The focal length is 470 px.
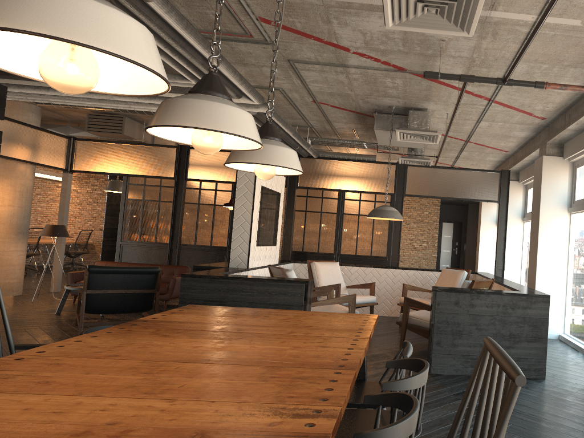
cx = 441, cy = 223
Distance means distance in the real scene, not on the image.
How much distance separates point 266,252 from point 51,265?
1050 centimetres

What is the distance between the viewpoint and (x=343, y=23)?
13.4 feet

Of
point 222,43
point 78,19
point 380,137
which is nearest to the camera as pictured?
point 78,19

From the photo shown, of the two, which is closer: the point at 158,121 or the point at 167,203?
the point at 158,121

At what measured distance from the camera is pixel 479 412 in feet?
3.62

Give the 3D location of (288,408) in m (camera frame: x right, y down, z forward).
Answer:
(-0.41, 0.49, 1.26)

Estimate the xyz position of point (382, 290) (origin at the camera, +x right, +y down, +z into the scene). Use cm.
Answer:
(-100, 113, 799)

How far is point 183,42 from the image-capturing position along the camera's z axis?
384 centimetres

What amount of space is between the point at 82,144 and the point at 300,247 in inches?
165

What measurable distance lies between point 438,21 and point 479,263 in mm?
9722

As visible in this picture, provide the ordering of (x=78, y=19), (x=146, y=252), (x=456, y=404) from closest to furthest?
(x=78, y=19) < (x=456, y=404) < (x=146, y=252)

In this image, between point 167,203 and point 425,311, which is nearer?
point 425,311

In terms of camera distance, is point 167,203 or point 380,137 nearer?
point 380,137

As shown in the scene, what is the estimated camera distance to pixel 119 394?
1.28 m

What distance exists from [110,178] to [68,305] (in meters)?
7.42

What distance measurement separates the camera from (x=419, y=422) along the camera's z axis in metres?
2.00

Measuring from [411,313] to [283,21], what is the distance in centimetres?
325

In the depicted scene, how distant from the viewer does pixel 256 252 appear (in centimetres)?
592

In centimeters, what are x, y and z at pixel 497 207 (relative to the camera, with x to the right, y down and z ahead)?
(145, -44, 1263)

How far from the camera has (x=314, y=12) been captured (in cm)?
392

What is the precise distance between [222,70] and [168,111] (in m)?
3.22

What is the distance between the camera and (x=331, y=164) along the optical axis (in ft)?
28.8

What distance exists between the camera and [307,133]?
27.9ft
